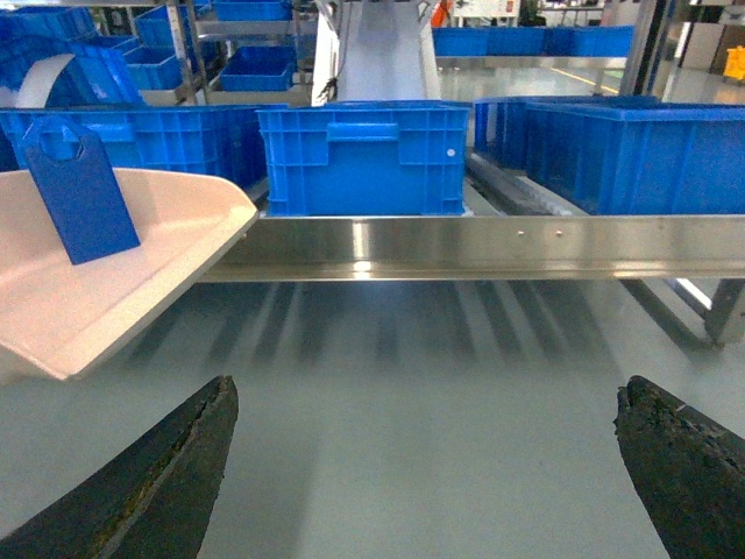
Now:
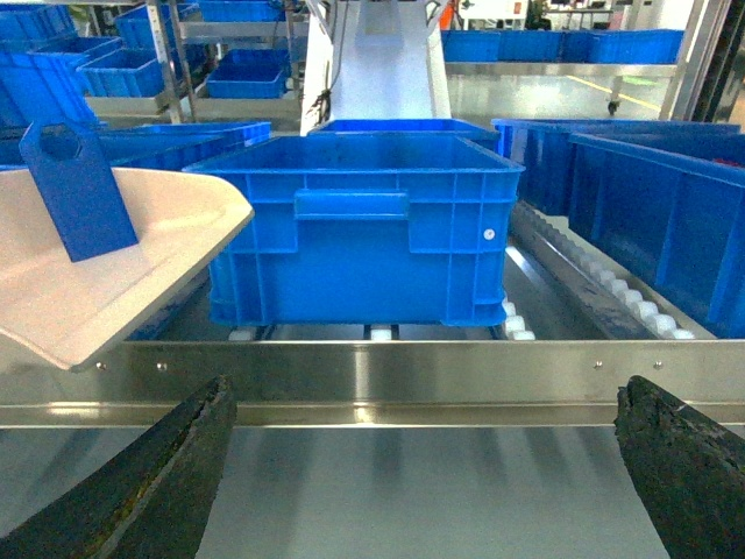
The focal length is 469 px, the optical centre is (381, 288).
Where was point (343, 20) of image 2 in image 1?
[348, 18]
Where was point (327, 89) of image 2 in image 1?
[334, 77]
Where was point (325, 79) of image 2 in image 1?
[332, 69]
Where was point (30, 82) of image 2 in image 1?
[87, 71]
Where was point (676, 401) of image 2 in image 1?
on the gripper
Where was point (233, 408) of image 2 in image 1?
on the gripper
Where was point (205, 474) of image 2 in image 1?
on the gripper
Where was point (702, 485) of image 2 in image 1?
on the gripper
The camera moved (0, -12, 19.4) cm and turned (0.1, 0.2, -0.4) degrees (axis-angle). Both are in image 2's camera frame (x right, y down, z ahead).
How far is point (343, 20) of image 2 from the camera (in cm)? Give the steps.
Same point in image 1: (348, 18)
Lens distortion: small
Without the rotation = (348, 18) rotated by (-0.1, -0.2, 0.4) degrees = (348, 19)
Disparity in x = 348 - 343 = 5 px, too small to triangulate
Depth ≈ 139.3 cm
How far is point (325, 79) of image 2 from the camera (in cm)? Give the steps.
Same point in image 1: (332, 69)
Lens distortion: small
Without the rotation = (332, 69) rotated by (-0.1, -0.2, 0.4) degrees = (332, 70)
Disparity in y = 70 - 79 = -9 px, too small to triangulate
Depth ≈ 146.2 cm
